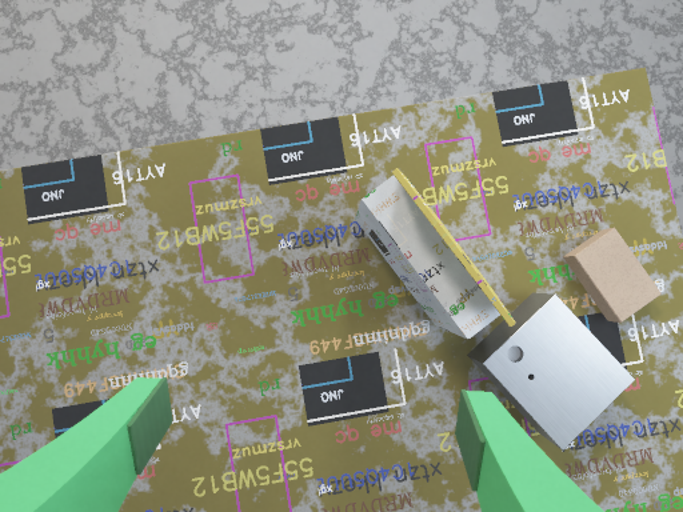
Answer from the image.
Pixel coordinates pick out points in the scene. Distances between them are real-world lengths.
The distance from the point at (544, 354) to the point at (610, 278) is 0.103 m.
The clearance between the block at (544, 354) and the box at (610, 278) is 0.036 m.
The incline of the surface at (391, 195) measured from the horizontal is 0°.
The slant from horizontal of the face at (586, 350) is 0°.
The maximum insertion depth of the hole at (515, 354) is 0.006 m.
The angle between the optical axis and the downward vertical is 4°.
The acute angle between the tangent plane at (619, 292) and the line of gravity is 90°.
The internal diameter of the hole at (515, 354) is 0.014 m.
